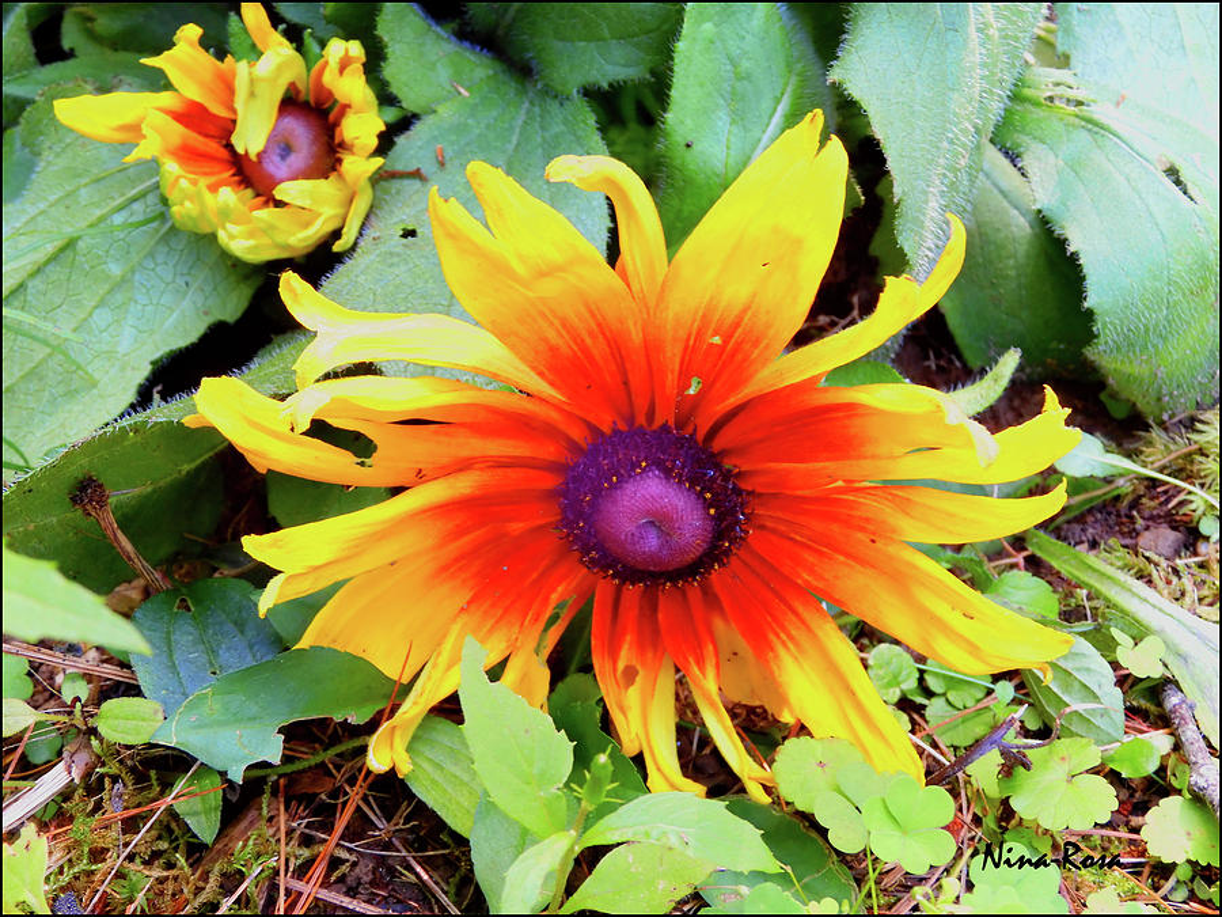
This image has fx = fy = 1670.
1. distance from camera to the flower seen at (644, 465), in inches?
7.4
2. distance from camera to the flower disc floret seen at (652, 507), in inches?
7.3
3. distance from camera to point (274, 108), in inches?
8.5
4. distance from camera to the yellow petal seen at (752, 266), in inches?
7.0
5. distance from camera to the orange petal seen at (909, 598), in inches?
7.2
